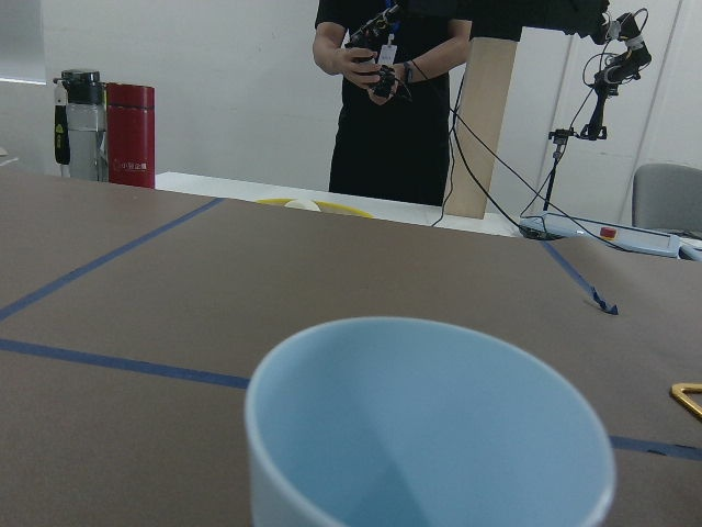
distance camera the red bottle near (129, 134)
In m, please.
0.71 meters

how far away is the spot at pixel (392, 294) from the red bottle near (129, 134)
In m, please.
0.51 meters

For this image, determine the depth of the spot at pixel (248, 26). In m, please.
2.33 meters

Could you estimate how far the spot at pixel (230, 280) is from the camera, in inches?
16 inches

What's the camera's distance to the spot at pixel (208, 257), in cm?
44 centimeters

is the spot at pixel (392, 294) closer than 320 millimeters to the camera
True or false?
False

